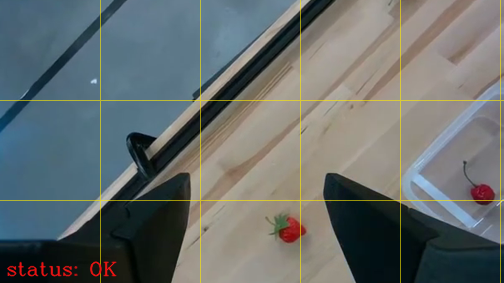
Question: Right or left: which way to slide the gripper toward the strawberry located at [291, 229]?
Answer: Looks like right.

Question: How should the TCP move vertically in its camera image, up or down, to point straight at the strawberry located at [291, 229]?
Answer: Go down.

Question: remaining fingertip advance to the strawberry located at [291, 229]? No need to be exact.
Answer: Still 0.19 m.

